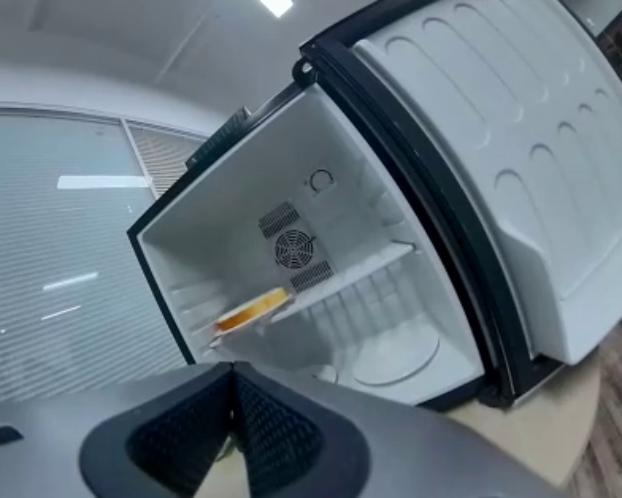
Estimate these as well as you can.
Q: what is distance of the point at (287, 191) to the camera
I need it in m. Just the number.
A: 0.51
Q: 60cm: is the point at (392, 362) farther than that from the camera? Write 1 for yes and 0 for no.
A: 0
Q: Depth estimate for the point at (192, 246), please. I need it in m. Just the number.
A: 0.47
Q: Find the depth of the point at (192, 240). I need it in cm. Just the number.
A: 47
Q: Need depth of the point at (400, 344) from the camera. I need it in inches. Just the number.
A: 16
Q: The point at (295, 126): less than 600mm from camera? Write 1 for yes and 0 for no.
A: 1
